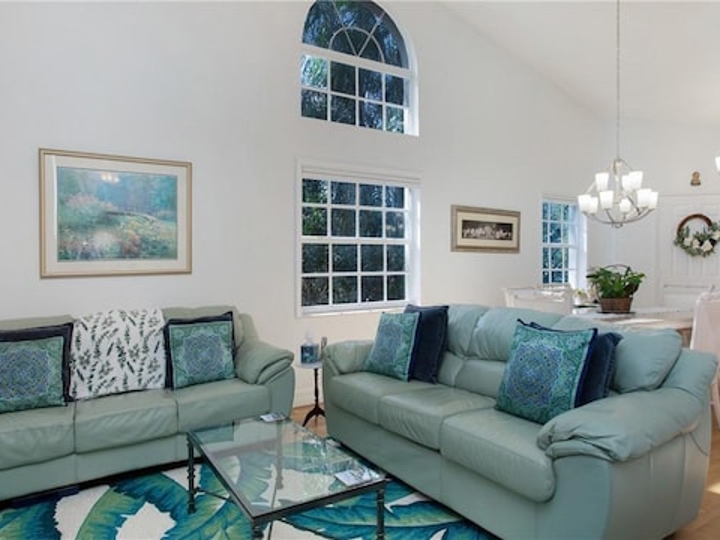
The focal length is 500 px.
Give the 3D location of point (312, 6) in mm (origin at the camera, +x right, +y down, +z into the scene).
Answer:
(-426, -2366, 4529)

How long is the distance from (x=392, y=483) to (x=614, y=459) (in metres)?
1.34

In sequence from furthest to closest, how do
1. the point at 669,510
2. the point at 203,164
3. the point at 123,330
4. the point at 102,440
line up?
the point at 203,164 > the point at 123,330 > the point at 102,440 > the point at 669,510

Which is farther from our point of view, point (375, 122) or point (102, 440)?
point (375, 122)

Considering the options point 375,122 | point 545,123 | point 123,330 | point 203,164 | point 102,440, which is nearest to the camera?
point 102,440

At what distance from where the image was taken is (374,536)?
2287 millimetres

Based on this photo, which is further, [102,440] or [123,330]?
[123,330]

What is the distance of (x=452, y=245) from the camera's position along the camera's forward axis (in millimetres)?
5422

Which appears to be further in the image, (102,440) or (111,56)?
(111,56)

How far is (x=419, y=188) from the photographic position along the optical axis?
5178 millimetres

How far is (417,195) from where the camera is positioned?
17.0ft

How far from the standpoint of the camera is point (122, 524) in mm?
2380

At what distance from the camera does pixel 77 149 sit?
3.43 meters

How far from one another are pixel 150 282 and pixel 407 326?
6.36 feet

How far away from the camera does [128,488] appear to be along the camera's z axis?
275 cm

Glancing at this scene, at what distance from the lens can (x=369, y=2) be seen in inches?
194

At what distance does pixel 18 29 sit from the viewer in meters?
3.25

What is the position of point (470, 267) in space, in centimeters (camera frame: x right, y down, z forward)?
(122, -3, 560)

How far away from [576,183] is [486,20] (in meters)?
2.57

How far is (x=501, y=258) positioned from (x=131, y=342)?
4.17 m

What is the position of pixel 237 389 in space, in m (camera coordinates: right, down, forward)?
(-0.76, 0.74, 3.12)

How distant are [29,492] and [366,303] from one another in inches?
120

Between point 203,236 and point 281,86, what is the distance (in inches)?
57.2
